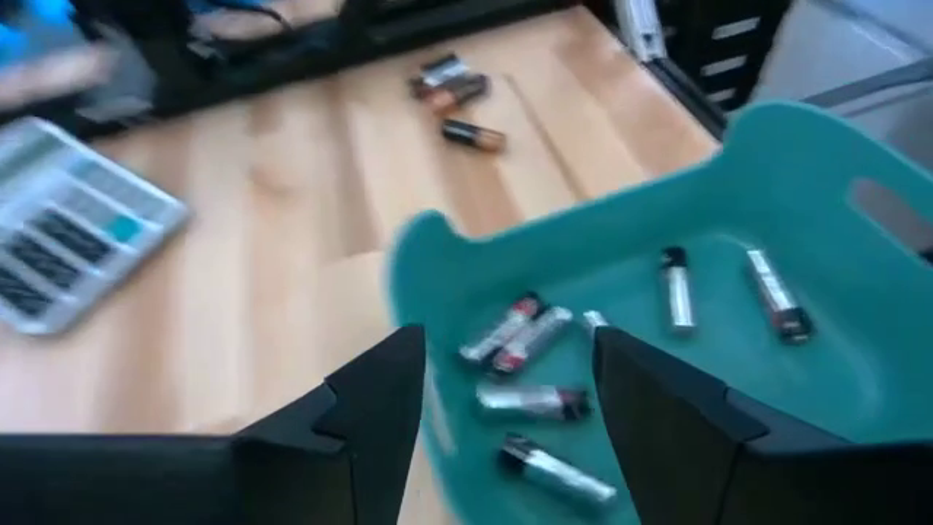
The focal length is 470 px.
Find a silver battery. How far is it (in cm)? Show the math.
Pixel: (529, 343)
Edges: (495, 371), (568, 310)
Size in the image = √((568 − 495)² + (371 − 310)²) = 95 px
Actual size ≈ 4.8 cm
Distance from the camera = focal length × actual size ÷ size in the image = 470 × 4.8 ÷ 95 = 23.7 cm
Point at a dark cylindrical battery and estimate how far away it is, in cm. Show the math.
Pixel: (464, 133)
Edges: (442, 127), (504, 144)
Size in the image = √((504 − 442)² + (144 − 127)²) = 64 px
Actual size ≈ 4.8 cm
Distance from the camera = focal length × actual size ÷ size in the image = 470 × 4.8 ÷ 64 = 35.2 cm
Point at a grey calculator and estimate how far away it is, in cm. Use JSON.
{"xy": [89, 218], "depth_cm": 32.6}
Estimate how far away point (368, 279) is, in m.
0.288
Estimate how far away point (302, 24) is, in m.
0.454
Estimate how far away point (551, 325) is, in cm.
23.7
